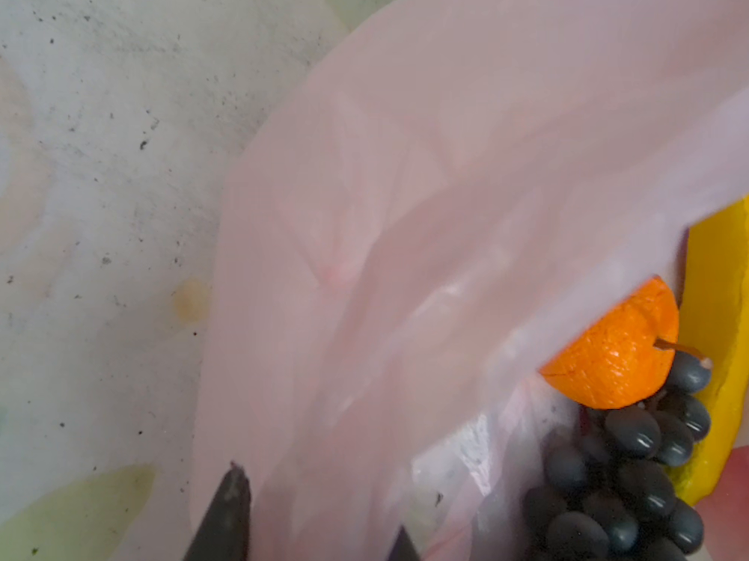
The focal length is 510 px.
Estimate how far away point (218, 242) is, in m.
0.16
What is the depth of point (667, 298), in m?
0.19
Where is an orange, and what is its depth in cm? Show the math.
Location: (612, 369)
Edge pixels: (574, 400), (678, 312)
Size in the image = √((678 - 574)² + (400 - 312)²) = 136 px
Actual size ≈ 5.0 cm
Depth = focal length × actual size / size in the image = 510 × 5.0 / 136 = 18.8 cm
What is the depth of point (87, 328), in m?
0.14
